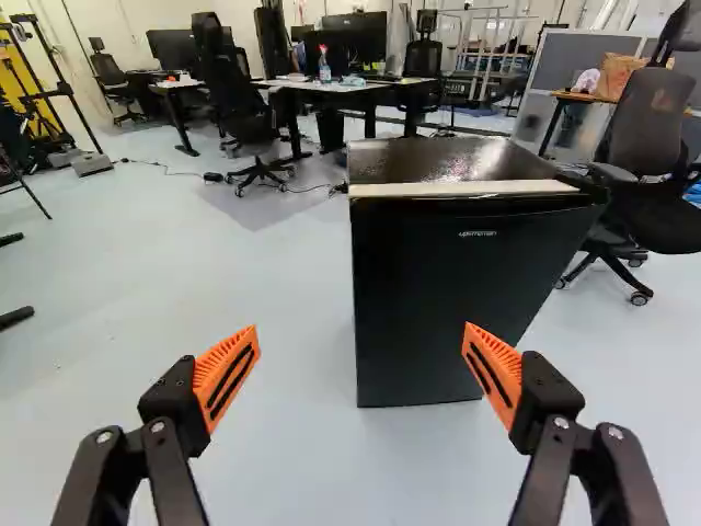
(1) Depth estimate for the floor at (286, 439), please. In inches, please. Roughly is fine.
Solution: Around 34 in.
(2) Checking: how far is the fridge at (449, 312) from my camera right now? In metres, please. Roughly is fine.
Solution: About 0.63 m from the camera.
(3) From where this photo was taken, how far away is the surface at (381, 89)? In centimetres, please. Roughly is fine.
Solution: 174 cm from the camera.
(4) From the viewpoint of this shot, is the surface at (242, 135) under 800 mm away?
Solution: No
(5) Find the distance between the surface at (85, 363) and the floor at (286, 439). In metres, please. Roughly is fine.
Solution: ~0.96 m
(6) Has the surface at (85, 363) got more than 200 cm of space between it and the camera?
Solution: No
